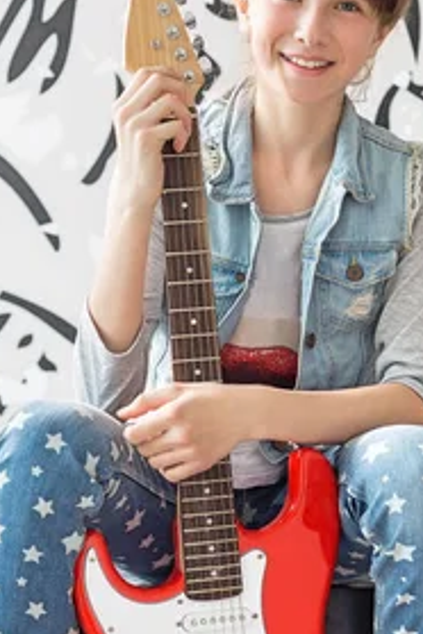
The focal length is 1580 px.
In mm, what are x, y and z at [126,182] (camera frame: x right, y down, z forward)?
(-79, -124, 1464)

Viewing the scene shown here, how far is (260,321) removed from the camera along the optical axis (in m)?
1.62

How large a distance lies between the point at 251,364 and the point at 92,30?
0.84 m

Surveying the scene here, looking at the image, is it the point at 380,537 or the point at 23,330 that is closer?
the point at 380,537

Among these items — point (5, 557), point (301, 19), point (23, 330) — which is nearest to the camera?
point (5, 557)

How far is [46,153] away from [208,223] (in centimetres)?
75

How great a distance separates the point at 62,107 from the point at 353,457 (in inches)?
39.9

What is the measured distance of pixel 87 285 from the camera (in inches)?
87.6

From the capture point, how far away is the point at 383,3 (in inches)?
63.2

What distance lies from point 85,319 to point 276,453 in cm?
24

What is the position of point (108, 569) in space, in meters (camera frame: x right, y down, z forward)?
(-0.09, 0.21, 1.34)

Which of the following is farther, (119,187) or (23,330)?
(23,330)

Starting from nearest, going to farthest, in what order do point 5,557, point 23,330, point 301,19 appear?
point 5,557 → point 301,19 → point 23,330

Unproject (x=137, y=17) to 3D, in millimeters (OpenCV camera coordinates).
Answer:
(-70, -283, 1486)

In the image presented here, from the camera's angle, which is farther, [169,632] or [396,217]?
[396,217]

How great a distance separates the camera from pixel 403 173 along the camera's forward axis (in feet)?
5.36

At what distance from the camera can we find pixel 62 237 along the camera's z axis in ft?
7.31

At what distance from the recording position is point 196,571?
4.45 feet

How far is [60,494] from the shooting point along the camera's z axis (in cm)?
131

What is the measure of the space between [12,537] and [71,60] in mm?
1102

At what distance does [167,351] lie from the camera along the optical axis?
5.33 feet

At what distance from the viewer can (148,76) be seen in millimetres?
1465

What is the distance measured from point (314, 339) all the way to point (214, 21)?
0.81m
